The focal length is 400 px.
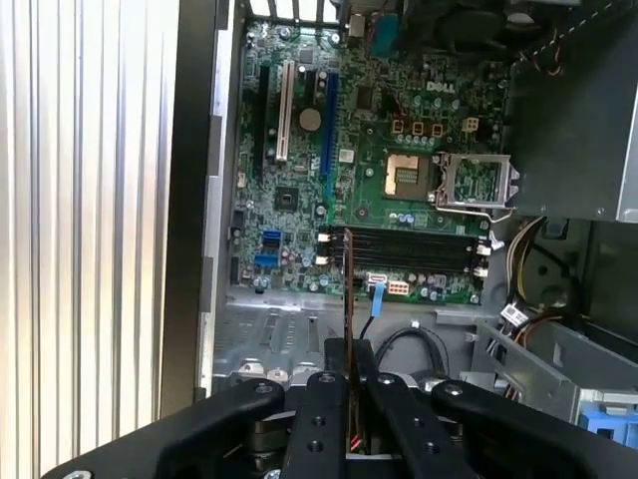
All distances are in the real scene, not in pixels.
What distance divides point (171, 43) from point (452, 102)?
263 millimetres

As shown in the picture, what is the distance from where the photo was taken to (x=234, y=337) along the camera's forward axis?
297mm

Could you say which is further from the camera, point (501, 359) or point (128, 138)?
point (128, 138)

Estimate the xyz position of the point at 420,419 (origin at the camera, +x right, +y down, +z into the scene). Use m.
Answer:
(0.023, 0.041, 0.091)

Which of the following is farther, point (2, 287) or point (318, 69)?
point (2, 287)

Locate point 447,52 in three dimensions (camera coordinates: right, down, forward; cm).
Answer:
(10.1, -15.2, 31.0)

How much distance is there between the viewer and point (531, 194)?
0.328 meters

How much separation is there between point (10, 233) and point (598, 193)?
1.659ft

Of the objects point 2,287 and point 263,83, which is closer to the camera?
point 263,83

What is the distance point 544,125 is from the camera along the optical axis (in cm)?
31.7

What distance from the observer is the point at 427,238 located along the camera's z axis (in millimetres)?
372

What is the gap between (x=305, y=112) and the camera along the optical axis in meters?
0.355

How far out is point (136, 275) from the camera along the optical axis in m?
0.384

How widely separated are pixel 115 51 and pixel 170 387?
310 millimetres

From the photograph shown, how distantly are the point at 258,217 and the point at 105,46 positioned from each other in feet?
0.690

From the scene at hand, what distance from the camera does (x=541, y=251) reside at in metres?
0.389

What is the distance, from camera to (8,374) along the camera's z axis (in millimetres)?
395

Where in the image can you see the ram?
(348, 289)
